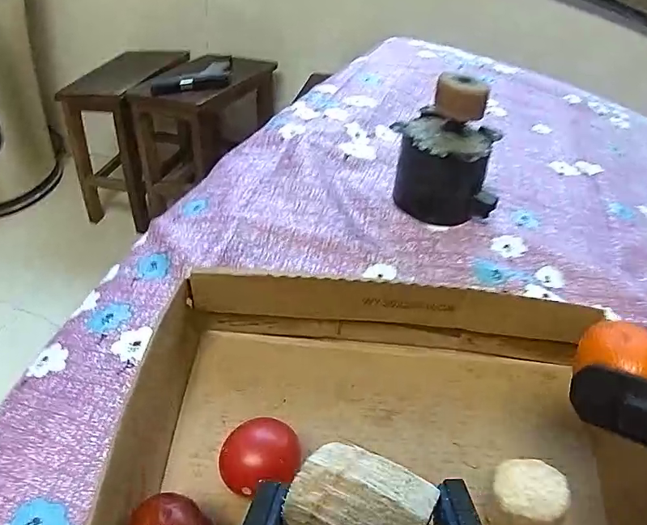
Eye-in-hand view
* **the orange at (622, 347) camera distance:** 13.3 cm.
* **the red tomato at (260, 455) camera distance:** 16.6 cm.
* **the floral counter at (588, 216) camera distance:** 35.0 cm.
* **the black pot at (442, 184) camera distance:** 30.4 cm.
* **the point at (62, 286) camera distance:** 131.9 cm.
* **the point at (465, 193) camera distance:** 31.0 cm.
